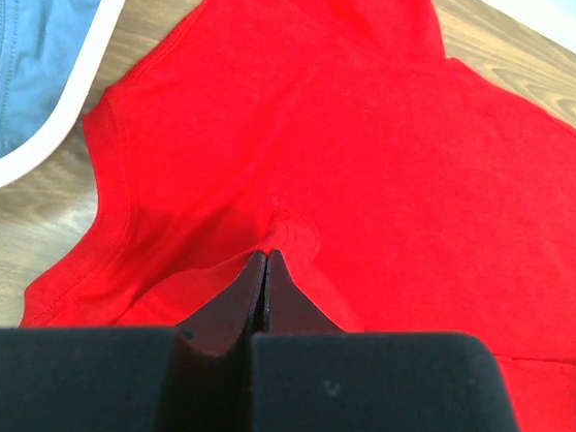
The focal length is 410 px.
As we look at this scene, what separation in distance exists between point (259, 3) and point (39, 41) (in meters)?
0.165

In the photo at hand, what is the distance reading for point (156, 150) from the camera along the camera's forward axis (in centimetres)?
28.7

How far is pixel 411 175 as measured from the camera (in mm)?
361

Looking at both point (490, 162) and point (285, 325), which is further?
point (490, 162)

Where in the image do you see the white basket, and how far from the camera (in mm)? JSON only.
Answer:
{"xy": [50, 126], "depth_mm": 195}

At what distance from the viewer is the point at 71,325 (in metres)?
0.264

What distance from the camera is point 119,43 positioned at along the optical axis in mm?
288

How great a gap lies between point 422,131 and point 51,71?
0.295 meters

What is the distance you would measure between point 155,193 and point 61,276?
8.0 centimetres

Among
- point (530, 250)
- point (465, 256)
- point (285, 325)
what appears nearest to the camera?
point (285, 325)

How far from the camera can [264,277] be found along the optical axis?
11.6cm

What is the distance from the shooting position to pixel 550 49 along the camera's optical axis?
1.408ft

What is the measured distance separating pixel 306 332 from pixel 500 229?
373 mm

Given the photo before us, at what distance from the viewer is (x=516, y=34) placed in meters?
0.414

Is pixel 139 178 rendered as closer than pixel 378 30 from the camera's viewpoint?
Yes

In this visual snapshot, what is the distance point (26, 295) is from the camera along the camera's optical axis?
0.826 ft

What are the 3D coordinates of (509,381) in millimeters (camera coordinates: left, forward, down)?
(-211, 386, 158)

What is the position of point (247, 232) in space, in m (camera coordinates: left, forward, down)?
(0.032, 0.313, 0.012)
